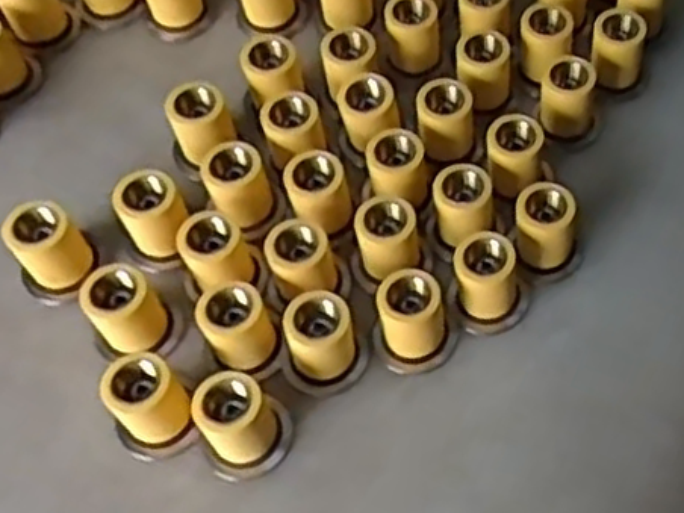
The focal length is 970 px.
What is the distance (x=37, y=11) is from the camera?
44.3cm

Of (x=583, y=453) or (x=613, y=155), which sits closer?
(x=583, y=453)

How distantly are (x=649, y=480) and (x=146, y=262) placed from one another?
0.678 ft

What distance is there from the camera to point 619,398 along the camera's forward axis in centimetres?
34.4

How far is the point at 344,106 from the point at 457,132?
4.5 centimetres

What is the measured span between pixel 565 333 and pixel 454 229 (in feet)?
0.189

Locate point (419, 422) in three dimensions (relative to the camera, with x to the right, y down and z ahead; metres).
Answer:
(0.029, 0.058, 0.345)

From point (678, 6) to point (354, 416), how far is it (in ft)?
0.794

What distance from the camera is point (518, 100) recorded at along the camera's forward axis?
16.57 inches

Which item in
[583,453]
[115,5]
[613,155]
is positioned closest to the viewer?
[583,453]

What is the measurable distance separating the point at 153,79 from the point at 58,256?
0.342ft

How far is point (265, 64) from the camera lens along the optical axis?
40.9 cm

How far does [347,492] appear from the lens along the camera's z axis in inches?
13.30

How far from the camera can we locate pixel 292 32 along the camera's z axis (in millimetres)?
457

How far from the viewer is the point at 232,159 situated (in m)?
0.384

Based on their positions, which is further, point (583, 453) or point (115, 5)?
point (115, 5)

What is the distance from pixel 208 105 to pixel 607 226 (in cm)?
16.6

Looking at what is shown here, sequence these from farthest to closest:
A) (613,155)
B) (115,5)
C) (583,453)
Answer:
(115,5) > (613,155) > (583,453)

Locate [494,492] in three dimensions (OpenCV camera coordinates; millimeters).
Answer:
(53, 81, 331)

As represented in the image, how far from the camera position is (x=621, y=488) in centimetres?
32.6

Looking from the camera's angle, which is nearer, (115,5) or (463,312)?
(463,312)

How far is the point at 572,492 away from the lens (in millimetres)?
327

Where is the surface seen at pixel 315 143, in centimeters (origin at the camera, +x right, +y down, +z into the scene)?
(-0.8, -4.5, 39.1)
